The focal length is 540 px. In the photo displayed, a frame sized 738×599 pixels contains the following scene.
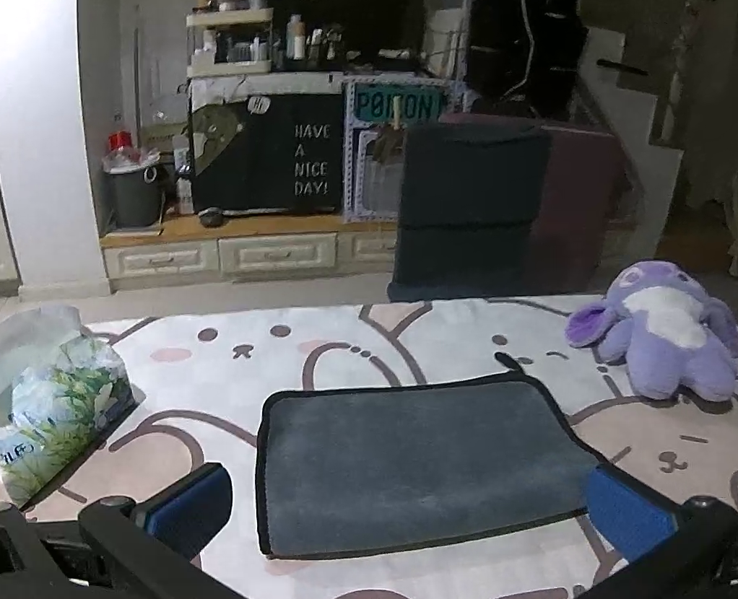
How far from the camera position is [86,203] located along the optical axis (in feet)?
6.324

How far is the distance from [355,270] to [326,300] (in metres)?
0.229

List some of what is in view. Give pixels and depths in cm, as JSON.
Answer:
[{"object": "dark chair", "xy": [469, 206], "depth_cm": 130.4}, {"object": "bunny-print table cover", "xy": [339, 351], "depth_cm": 60.3}, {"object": "tissue pack", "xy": [43, 394], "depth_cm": 40.5}, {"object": "purple plush toy", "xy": [664, 333], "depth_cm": 54.6}, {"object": "dark grey towel", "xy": [419, 462], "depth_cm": 45.1}]

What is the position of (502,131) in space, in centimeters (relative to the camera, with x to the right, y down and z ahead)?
(31.9, -41.5, 125.0)

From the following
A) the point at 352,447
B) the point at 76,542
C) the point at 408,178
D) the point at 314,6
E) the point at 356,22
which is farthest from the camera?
the point at 356,22

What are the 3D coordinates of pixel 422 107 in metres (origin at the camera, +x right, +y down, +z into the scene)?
(0.195, -0.745, 1.994)

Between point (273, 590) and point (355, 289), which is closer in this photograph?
point (273, 590)

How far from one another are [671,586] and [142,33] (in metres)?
2.544

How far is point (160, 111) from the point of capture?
2238 millimetres

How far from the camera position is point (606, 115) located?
6.778ft

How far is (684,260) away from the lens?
252.8cm

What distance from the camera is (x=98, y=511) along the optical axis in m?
0.089

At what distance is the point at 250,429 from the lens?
0.491 m

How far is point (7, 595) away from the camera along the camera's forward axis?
0.179 ft

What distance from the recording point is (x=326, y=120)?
6.640 ft

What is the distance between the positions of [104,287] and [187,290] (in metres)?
0.380

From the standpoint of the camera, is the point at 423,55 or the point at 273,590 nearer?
the point at 273,590

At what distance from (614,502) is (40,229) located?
2.342 meters
